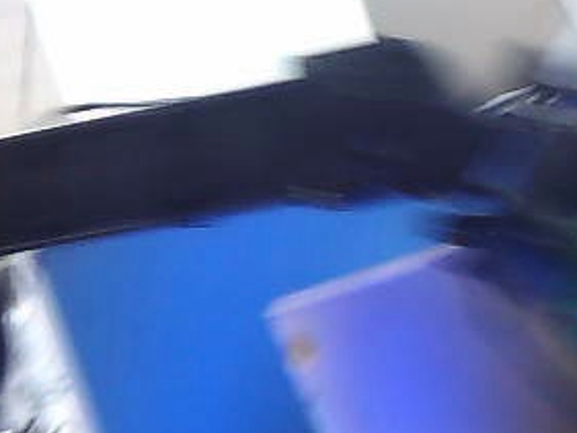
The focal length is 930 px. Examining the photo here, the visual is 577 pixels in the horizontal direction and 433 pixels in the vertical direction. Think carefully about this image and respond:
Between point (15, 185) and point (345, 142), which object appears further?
point (15, 185)

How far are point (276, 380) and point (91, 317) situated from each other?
0.187m

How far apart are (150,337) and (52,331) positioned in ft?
0.287

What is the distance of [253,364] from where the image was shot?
36.16 inches

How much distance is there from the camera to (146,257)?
907 millimetres

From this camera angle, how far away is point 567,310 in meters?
0.340

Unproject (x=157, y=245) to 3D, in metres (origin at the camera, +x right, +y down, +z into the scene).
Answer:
(-0.125, 0.028, 0.911)

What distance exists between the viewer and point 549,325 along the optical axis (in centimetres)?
52.0

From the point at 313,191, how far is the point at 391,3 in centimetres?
199.8

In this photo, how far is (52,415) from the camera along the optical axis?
1.796m

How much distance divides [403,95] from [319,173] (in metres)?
0.045

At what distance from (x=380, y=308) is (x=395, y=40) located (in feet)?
0.630

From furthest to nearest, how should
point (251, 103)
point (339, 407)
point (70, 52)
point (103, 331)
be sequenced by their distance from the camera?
point (70, 52), point (103, 331), point (339, 407), point (251, 103)

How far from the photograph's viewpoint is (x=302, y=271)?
0.955 m

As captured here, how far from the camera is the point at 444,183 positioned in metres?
0.345

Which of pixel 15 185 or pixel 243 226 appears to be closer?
pixel 15 185

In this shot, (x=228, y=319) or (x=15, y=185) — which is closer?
(x=15, y=185)

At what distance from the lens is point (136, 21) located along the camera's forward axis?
2206 mm

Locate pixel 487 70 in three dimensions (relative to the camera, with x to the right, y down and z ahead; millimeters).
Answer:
(492, -360, 2317)

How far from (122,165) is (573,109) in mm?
181

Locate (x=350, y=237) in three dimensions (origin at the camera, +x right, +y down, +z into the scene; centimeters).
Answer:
(6.4, 2.1, 98.1)

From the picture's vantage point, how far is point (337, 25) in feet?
7.273

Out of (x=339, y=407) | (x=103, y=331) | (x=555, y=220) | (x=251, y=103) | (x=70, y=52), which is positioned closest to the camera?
(x=555, y=220)
